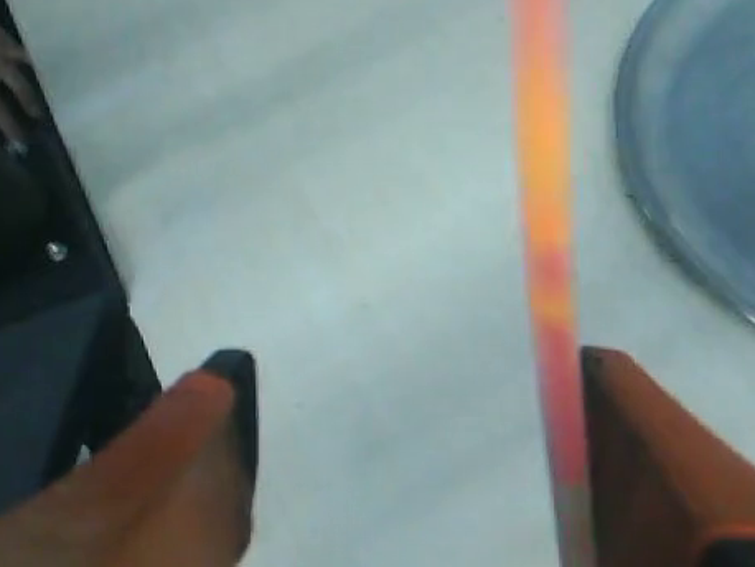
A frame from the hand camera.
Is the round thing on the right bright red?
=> No, the round thing on the right is blue-grey.
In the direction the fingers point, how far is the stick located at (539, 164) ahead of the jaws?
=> I'd say 11.5 in.
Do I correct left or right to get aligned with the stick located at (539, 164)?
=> Looks like right.
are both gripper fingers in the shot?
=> Yes, both fingers show along the bottom of the frame.
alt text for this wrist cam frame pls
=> Gripper over a pale surface, orange-pink strip between jaws
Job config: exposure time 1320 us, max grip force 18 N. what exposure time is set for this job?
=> The exposure time is set to 1320 us.
